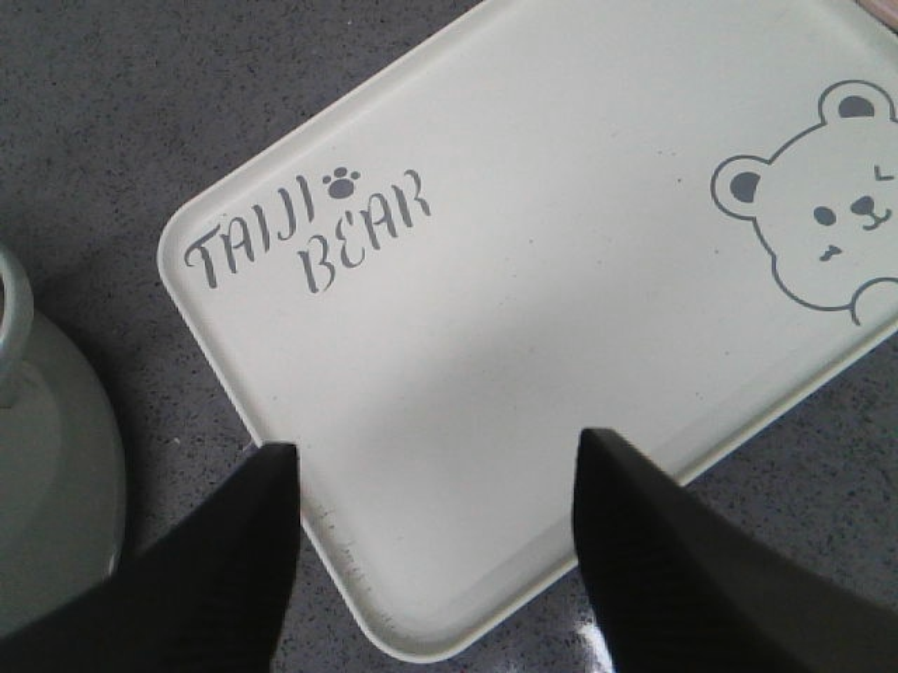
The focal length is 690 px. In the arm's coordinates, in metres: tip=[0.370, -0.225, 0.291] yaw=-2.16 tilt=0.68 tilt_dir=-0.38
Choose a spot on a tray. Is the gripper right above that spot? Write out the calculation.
Tray: pixel (606, 213)
Spot straight below the gripper: (495, 498)
Error right in the picture ≈ 0.058 m
Error up in the picture ≈ 0.140 m
Picture right, in the arm's axes = (cos(yaw), sin(yaw)) = (cos(-2.16), sin(-2.16)) = (-0.556, -0.831)
Picture up, in the arm's axes = (-sin(yaw), cos(yaw)) = (0.831, -0.556)
Move = error right × picture right + error up × picture up = 0.058 × (-0.556, -0.831) + 0.140 × (0.831, -0.556) = (0.084, -0.126) m
New position = tip + move = (0.370, -0.225) + (0.084, -0.126) = (0.454, -0.351) m
Length of the move = √(0.084² + (-0.126)²) = 0.151 m
Lined up (within 0.02 m)? 0.151 ≥ 0.02, so no
